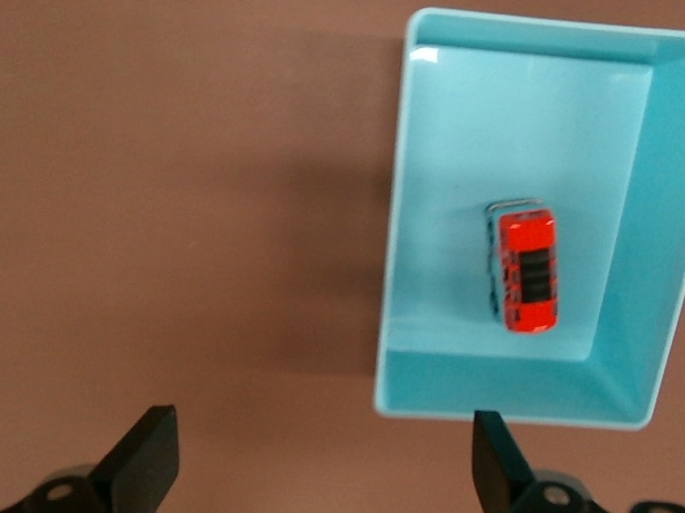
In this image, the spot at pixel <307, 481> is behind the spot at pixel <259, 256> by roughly 7.9 cm.
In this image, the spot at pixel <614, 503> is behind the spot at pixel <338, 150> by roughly 11.5 cm.
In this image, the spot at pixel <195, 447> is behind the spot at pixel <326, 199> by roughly 8.7 cm.
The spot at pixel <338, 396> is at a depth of 54.0 cm.
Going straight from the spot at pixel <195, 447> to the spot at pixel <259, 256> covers 23.4 cm.
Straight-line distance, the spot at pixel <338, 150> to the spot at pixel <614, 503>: 51.3 cm.
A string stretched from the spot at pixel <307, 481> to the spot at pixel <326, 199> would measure 32.3 cm.
